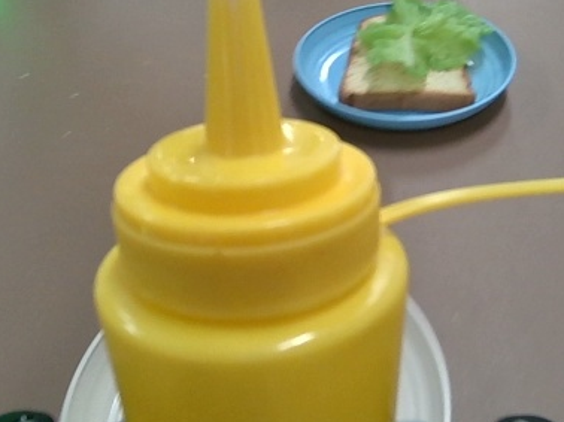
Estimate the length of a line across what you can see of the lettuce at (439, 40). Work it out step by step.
Actual span ~ 9.4 cm
Edge pixels: (377, 23), (476, 51)
Span in pixels = sqrt((476 - 377)**2 + (51 - 23)**2) = 103 px
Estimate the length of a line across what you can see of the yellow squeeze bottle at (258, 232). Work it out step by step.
Actual span ~ 4.3 cm
Edge pixels: (117, 232), (391, 232)
Span in pixels = 391 - 117 = 274 px
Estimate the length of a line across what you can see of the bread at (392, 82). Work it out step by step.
Actual span ~ 11.0 cm
Edge pixels: (347, 70), (467, 104)
Span in pixels = sqrt((467 - 347)**2 + (104 - 70)**2) = 125 px
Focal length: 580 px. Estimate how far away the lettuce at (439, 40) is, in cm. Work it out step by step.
Distance = focal length * actual span / span in pixels = 580 * 9.4 / 103 = 52.9 cm
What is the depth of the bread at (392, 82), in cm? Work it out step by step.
Distance = focal length * actual span / span in pixels = 580 * 11.0 / 125 = 51.0 cm
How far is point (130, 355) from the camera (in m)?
0.081
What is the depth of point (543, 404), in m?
0.301
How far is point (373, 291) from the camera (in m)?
0.088
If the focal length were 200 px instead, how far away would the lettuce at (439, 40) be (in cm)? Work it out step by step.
Distance = focal length * actual span / span in pixels = 200 * 9.4 / 103 = 18.3 cm
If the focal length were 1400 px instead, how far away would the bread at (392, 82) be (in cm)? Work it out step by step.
Distance = focal length * actual span / span in pixels = 1400 * 11.0 / 125 = 123.2 cm
